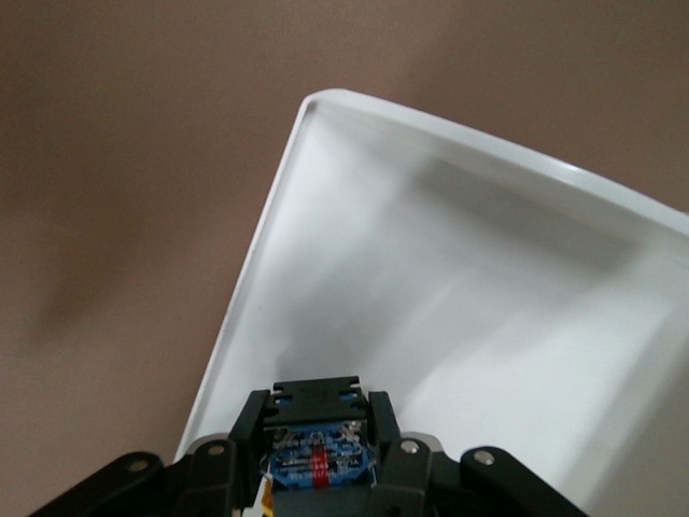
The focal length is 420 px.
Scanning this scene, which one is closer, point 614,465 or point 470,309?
point 470,309

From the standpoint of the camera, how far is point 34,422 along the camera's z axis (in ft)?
1.042

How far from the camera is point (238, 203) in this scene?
292 millimetres

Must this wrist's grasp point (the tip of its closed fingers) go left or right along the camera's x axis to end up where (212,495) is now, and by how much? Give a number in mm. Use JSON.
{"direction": "left", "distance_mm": 18}

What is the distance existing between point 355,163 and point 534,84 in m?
0.190

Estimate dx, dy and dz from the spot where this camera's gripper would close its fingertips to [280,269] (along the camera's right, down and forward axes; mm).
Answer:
(-21, -55, 38)

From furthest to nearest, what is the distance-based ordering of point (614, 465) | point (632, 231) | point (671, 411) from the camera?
point (614, 465)
point (671, 411)
point (632, 231)

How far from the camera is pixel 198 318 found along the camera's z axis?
311 mm

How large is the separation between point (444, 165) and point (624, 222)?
0.285ft

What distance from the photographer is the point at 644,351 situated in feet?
0.723

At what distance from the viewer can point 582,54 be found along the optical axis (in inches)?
11.50

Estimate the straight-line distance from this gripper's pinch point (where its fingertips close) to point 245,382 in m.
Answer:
0.065

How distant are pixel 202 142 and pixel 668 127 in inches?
13.51

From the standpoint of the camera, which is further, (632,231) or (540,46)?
(540,46)

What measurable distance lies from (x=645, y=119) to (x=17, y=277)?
1.541 feet

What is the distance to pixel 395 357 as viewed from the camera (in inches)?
8.93

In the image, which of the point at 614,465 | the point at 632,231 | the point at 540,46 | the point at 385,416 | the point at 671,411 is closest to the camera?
the point at 385,416

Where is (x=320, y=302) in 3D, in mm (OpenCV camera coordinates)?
(-14, 21, 212)

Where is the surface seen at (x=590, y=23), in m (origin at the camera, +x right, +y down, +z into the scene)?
(0.169, -0.165, 0.287)

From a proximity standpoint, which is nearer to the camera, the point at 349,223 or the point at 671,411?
the point at 349,223

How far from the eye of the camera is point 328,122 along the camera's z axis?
0.162 metres

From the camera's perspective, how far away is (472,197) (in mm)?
200

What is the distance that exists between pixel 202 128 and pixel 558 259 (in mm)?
232

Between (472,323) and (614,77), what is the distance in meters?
0.221

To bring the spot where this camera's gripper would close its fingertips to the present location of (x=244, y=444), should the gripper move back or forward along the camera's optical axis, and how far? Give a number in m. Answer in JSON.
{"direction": "back", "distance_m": 0.042}

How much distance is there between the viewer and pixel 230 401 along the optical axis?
8.44 inches

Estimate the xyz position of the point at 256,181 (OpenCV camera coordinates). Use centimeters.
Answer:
(-6.3, -5.5, 29.0)
